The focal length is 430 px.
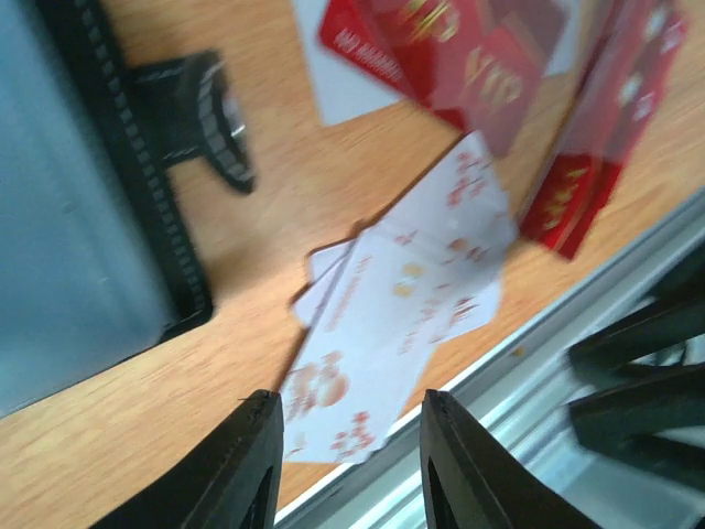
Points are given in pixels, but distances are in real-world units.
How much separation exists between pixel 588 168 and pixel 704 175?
129 mm

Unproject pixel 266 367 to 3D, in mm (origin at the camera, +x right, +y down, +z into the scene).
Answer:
(-26, 34, 136)

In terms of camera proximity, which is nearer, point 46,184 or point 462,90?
point 46,184

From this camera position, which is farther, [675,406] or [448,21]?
[448,21]

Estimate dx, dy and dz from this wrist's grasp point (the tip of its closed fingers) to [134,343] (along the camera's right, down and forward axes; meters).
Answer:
(-0.052, -0.014, 0.007)

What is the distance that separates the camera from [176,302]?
0.357 feet

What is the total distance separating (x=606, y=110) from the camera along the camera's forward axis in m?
0.182

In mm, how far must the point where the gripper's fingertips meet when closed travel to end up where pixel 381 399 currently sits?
74

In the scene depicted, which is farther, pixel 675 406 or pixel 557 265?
pixel 557 265

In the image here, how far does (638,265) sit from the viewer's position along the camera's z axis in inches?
10.01

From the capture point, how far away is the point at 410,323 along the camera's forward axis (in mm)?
160

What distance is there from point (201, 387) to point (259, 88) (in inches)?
3.34

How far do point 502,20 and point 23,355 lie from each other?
159mm

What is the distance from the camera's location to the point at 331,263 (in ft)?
0.439

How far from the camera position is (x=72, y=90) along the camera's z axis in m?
0.083

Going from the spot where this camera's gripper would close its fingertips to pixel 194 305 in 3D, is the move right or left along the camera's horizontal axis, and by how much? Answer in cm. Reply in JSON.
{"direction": "left", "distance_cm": 4.1}

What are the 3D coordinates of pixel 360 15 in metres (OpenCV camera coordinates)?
(0.003, -0.064, 0.112)

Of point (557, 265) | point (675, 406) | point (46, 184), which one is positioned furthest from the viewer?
point (557, 265)

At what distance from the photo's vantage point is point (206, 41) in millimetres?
96

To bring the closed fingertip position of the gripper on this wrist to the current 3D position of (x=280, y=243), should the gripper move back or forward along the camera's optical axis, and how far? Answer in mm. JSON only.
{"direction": "forward", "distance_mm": 28}

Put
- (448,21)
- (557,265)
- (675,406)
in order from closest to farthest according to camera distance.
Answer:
1. (675,406)
2. (448,21)
3. (557,265)

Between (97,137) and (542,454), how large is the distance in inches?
10.98

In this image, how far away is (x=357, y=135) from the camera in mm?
125

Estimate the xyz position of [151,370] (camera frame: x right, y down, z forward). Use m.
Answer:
(-0.054, 0.030, 0.116)

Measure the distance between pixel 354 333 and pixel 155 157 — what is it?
0.083 meters

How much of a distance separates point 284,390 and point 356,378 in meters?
0.028

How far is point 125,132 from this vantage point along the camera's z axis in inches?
3.56
